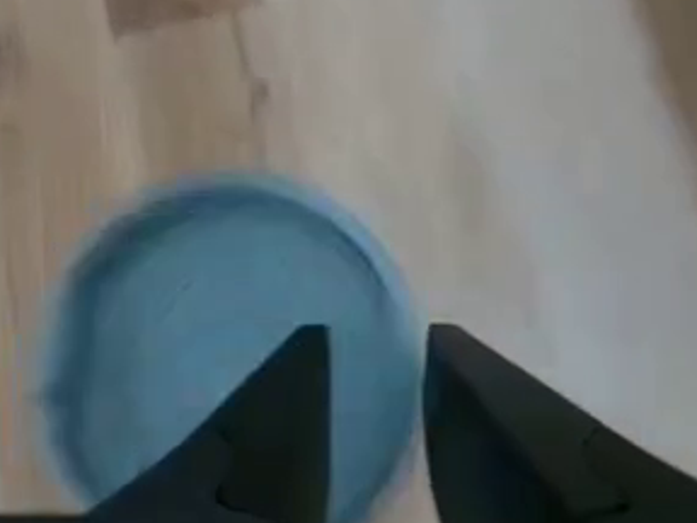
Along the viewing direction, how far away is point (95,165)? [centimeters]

19.1 centimetres

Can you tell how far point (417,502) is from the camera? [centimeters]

17.2 centimetres

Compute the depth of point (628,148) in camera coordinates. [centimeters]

18.5 centimetres

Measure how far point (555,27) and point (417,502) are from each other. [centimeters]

11.6 centimetres

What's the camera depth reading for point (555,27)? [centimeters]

19.2 centimetres

